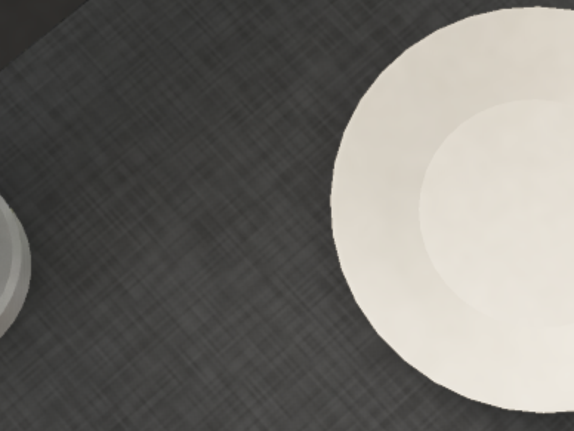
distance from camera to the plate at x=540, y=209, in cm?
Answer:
89.6 centimetres
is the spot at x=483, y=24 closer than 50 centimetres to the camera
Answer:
nope
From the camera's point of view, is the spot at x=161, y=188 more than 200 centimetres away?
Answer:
nope
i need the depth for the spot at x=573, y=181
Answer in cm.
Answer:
90.0 centimetres
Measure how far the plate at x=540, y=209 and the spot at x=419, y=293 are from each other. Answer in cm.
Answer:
8.5 centimetres
